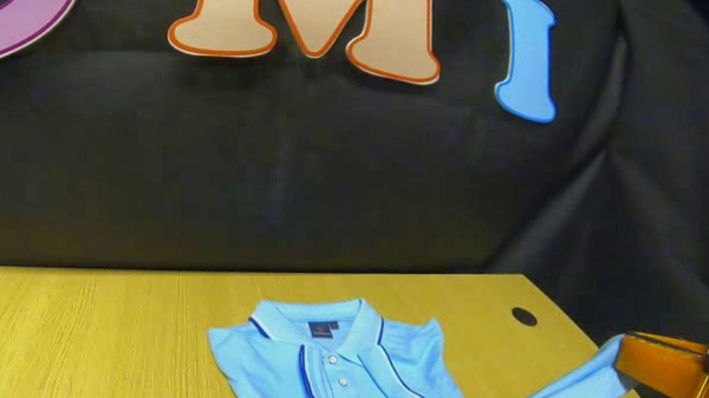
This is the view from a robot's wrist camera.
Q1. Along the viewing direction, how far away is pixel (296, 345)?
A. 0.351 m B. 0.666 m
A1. A.

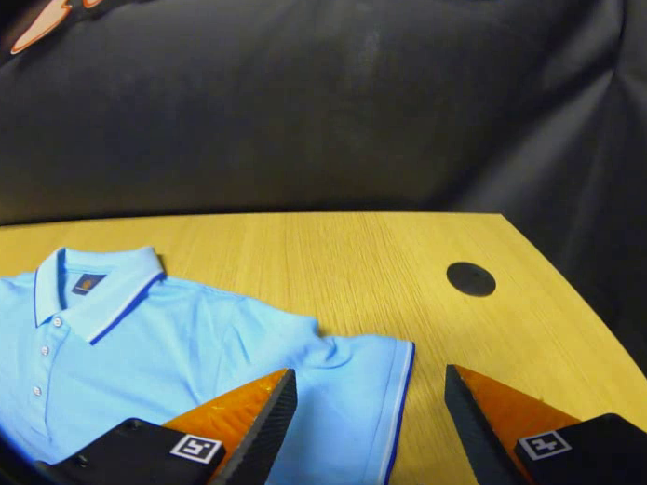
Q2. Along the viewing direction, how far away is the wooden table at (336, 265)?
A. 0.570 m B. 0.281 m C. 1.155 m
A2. B.

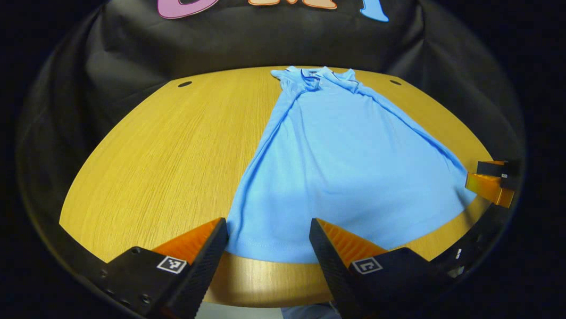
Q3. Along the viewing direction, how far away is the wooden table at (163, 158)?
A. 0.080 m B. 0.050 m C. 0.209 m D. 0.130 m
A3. C.

